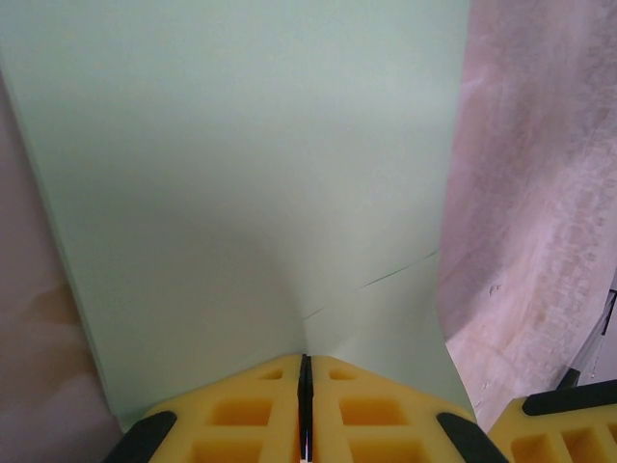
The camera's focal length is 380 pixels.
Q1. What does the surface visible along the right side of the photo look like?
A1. It is a pinkish surface with a mottled, uneven pattern.

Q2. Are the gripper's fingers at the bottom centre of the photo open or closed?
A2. The fingers appear to be closed, with their tips meeting.

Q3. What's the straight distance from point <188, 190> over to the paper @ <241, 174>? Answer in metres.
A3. About 0.01 meters

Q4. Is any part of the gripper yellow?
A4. Yes, it is.

